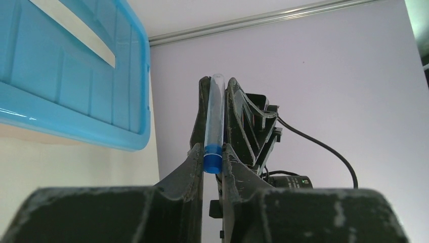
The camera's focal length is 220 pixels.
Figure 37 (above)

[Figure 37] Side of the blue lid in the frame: left.
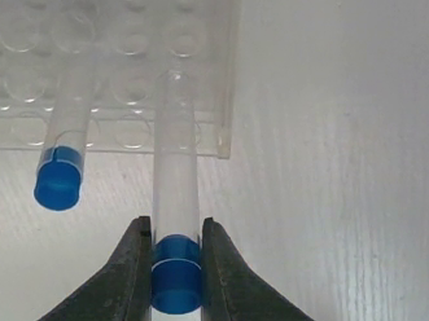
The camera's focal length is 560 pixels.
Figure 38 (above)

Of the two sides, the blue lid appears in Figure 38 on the left.
